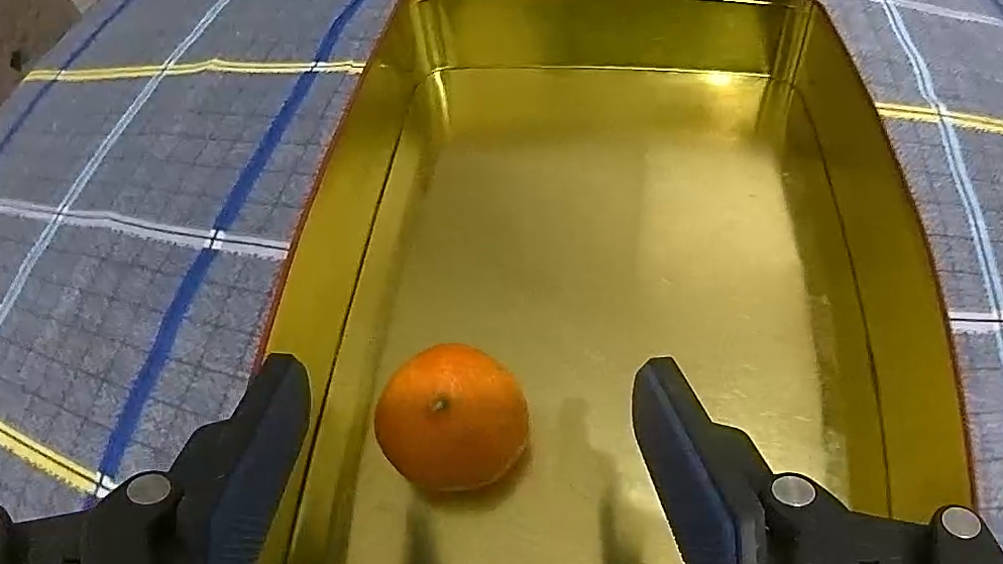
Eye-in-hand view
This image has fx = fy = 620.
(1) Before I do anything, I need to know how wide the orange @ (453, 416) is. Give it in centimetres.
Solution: I'd put it at 4 cm.
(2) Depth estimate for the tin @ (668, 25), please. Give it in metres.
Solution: It's roughly 0.25 m from the lens.
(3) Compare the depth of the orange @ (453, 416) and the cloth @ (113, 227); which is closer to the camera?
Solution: The orange is nearer the lens.
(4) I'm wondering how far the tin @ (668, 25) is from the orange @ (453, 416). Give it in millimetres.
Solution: I'd say 185 mm.
